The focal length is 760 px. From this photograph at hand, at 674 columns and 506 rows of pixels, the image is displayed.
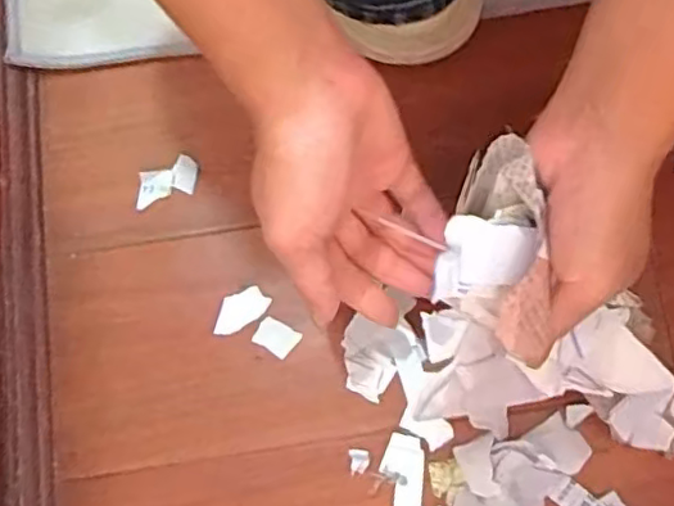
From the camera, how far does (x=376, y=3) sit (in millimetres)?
407

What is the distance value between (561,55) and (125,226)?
11.62 inches

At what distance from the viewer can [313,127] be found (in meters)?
0.298

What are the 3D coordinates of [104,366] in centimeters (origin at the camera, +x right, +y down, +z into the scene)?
(-13.1, 6.5, 44.9)

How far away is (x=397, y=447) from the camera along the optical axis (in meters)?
0.421

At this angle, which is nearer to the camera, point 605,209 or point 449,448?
point 605,209

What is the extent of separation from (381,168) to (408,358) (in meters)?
0.130

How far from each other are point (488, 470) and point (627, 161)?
20.1 cm

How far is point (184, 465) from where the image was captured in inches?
17.15

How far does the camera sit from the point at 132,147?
0.477m

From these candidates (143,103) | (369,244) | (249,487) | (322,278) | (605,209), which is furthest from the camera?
(143,103)

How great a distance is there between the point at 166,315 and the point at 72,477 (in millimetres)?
102

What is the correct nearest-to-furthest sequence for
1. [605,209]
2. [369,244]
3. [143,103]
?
[605,209]
[369,244]
[143,103]

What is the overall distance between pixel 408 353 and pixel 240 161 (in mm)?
153

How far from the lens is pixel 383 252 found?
0.380 m

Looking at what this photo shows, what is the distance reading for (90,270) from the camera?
464 mm

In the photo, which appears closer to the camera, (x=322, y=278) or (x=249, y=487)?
(x=322, y=278)

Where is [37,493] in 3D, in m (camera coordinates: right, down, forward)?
(-0.163, 0.133, 0.435)

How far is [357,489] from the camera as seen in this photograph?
419mm

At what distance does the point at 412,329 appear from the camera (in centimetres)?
43.2

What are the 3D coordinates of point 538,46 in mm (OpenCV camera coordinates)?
(134, -137, 494)

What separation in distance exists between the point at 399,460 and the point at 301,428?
59mm
